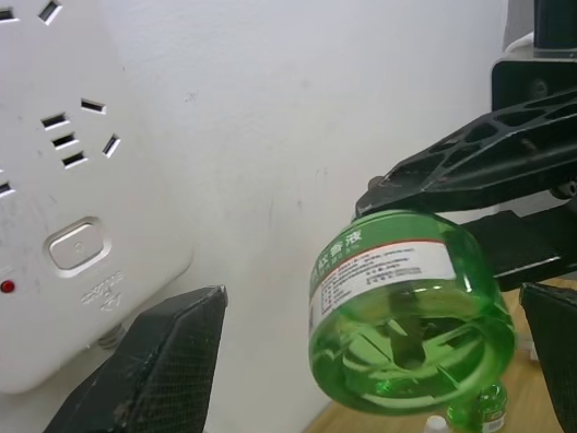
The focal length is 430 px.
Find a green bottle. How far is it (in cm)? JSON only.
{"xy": [379, 284], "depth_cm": 8.9}
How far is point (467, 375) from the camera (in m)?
0.10
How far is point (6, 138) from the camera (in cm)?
11.8
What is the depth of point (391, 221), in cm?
9.9
